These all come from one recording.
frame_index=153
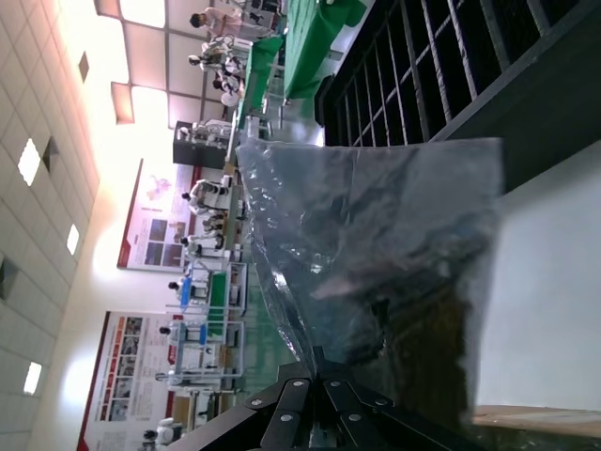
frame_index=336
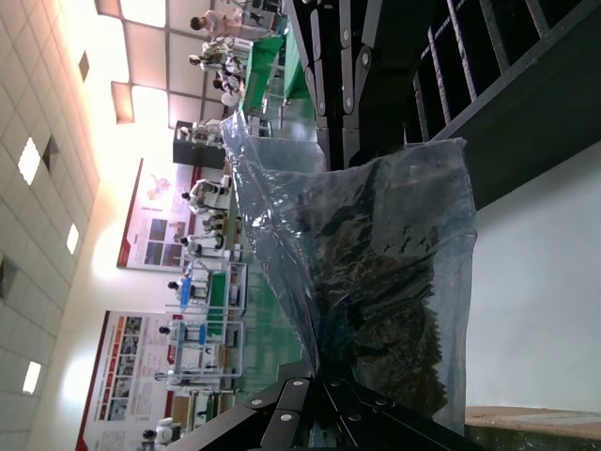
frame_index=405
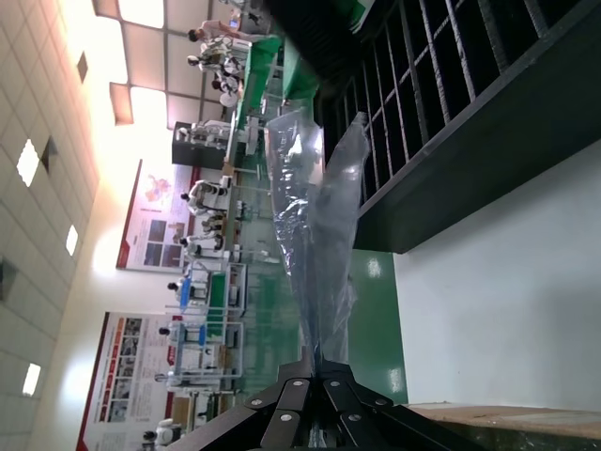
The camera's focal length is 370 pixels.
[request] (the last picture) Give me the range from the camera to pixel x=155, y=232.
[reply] Estimated at 7.63 m.
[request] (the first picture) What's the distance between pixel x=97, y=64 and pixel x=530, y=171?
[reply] Looks like 8.09 m.
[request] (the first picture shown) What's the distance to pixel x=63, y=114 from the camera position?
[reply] Looks like 5.80 m.
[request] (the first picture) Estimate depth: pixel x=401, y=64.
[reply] Maybe 0.51 m.
